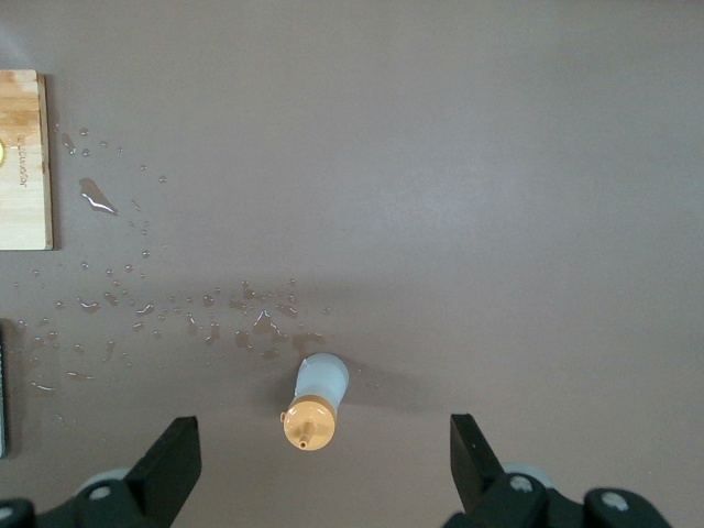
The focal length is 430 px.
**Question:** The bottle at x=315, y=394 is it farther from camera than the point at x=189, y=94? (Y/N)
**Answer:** N

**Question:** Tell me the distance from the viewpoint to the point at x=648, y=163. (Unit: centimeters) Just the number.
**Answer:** 56.7

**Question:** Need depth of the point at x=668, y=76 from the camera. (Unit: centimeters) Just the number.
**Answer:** 55.9

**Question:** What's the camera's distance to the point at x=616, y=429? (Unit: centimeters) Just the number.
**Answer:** 59.0

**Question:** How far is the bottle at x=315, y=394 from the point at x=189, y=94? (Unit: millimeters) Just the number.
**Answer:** 430

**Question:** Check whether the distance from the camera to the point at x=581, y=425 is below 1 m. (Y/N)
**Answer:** Y

